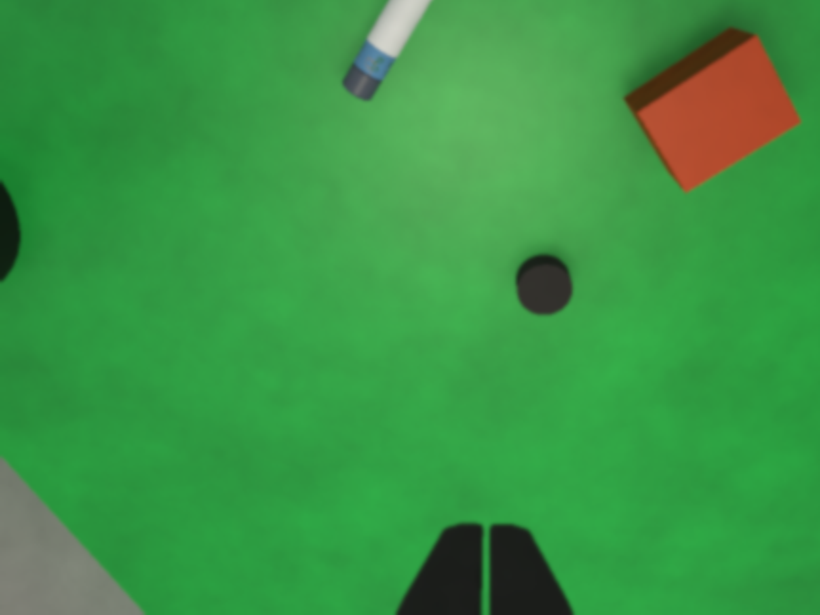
> For the fingers to point straight at the block at (712, 107), how much horizontal and vertical travel is needed?
1. left by 9 centimetres / up by 1 centimetre
2. right by 9 centimetres / up by 1 centimetre
2
> How far forward, along the gripper's axis, is the block at (712, 107) from the tips of the jaws?
1. 21 centimetres
2. 11 centimetres
1
> The spot at pixel (193, 46) is to the right of the end effector, true?
1. Yes
2. No
2
> Is the cap at (543, 284) rightward of where the gripper currently is?
1. No
2. Yes
2
> What is the depth gap between the gripper fingertips and the cap at (543, 284), along the approach direction only?
1. 5 centimetres
2. 23 centimetres
3. 8 centimetres
4. 14 centimetres
2
> What is the fingertip distance to the spot at pixel (649, 524)?
1. 35 centimetres
2. 8 centimetres
3. 71 centimetres
4. 17 centimetres
1
